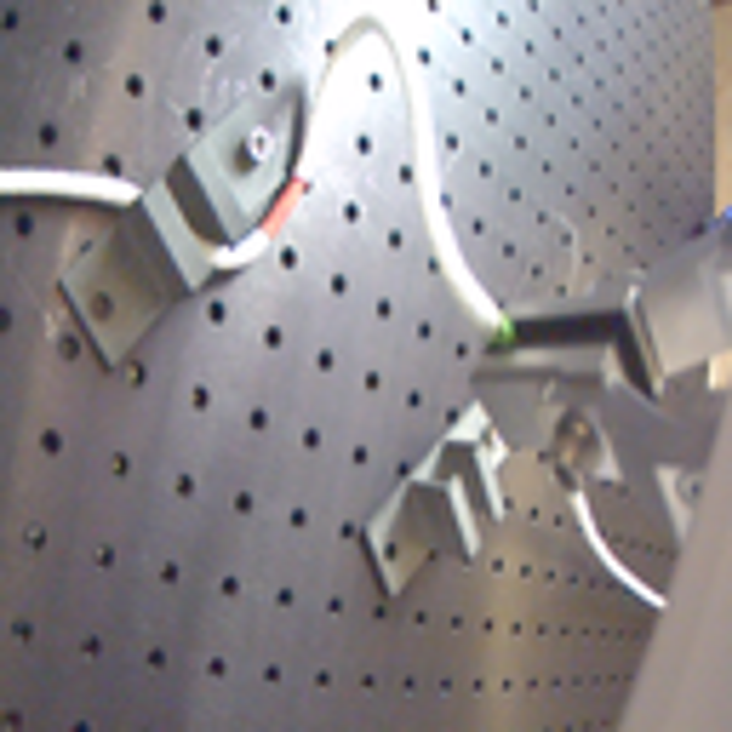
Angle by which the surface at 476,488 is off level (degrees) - 85 degrees
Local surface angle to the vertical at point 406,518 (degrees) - 89 degrees
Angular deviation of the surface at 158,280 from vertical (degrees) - 14 degrees
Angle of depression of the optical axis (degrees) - 54 degrees
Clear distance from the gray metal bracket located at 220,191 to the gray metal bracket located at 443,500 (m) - 0.11 meters
